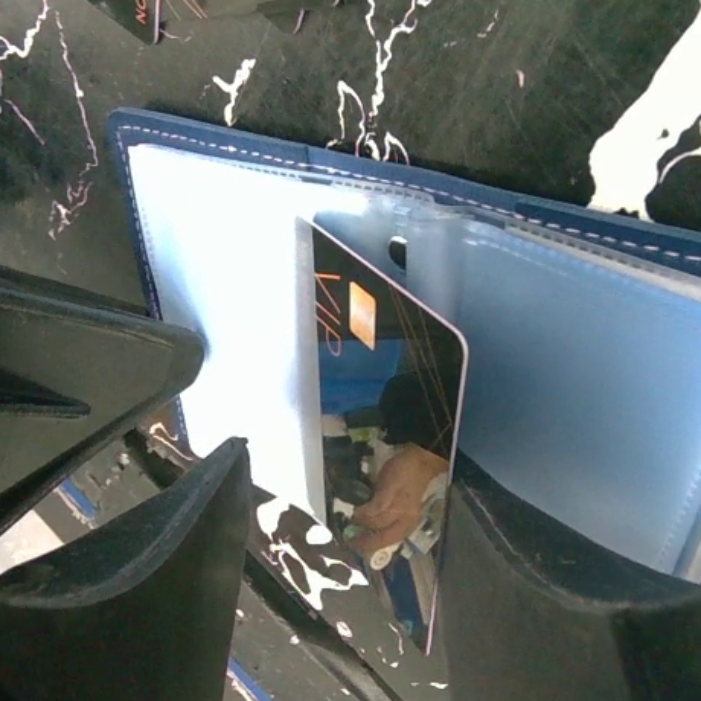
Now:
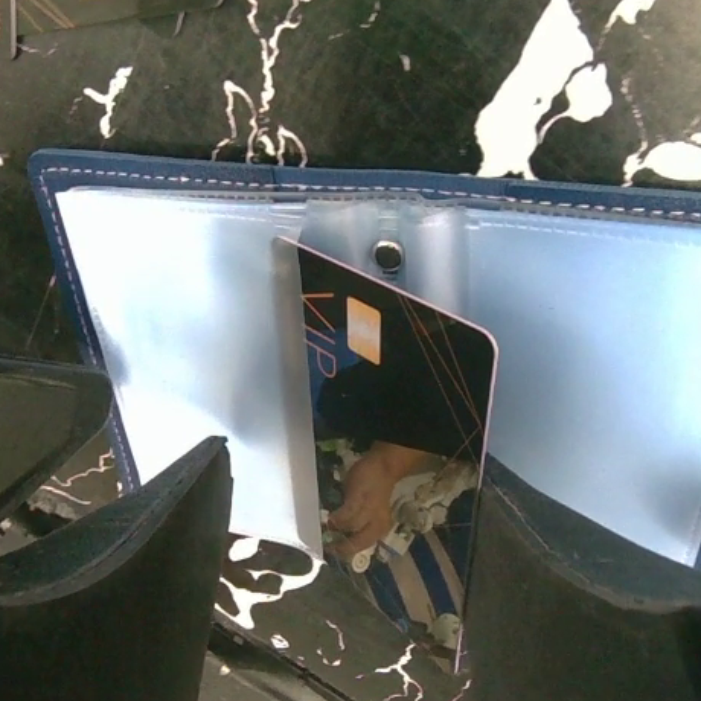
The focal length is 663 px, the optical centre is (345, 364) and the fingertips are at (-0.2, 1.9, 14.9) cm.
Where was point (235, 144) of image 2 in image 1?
[343, 145]
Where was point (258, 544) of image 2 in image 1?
[329, 533]
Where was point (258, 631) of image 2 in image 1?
[326, 614]
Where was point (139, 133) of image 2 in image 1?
[257, 124]
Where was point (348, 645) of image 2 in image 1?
[405, 651]
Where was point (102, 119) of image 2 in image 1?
[226, 107]
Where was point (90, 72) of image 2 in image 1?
[219, 61]
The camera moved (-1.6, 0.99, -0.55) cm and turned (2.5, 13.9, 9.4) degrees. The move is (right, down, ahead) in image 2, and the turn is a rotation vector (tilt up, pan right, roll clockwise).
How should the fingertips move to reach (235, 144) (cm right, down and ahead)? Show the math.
Same point in image 1: (343, 145)
Lens distortion: small
Without the rotation = (343, 145) rotated by (-2.5, -13.9, -9.4) degrees = (146, 186)
Shift in x = 146 - 235 = -89 px
Pixels from centre = 146 - 345 = -199 px
Depth = (focal length · move right - pixels from centre · move ahead) / shift = (663 · (-1.6) - (-199) · (-0.55)) / (-89) = (-1060.8 - 109.45) / (-89) = -1170.25 / (-89) = 13.1 cm
Right of the camera = (x - centre x) · depth / focal length = (235 - 345) · 13.1 / 663 = -2.2 cm
Down from the camera = (y - centre y) · depth / focal length = (144 - 364) · 13.1 / 663 = -4.3 cm
From the fingertips = (right, down, depth) - fingertips = (-2.2, -4.3, 13.1) - (-0.2, 1.9, 14.9) = (-2.0, -6.2, -1.8) cm
Would the fingertips close on that exact spot? no
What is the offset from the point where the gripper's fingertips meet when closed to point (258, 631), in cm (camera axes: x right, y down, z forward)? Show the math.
Same point in image 1: (326, 614)
Lens distortion: small
Without the rotation = (326, 614) rotated by (-2.5, -13.9, -9.4) degrees = (206, 669)
Shift in x = 206 - 258 = -52 px
Pixels from centre = 206 - 345 = -139 px
Depth = (focal length · move right - pixels from centre · move ahead) / shift = (663 · (-1.6) - (-139) · (-0.55)) / (-52) = (-1060.8 - 76.45) / (-52) = -1137.25 / (-52) = 21.9 cm
Right of the camera = (x - centre x) · depth / focal length = (258 - 345) · 21.9 / 663 = -2.9 cm
Down from the camera = (y - centre y) · depth / focal length = (631 - 364) · 21.9 / 663 = 8.8 cm
From the fingertips = (right, down, depth) - fingertips = (-2.9, 8.8, 21.9) - (-0.2, 1.9, 14.9) = (-2.7, 6.9, 7.0) cm
Would the fingertips close on that exact spot? no
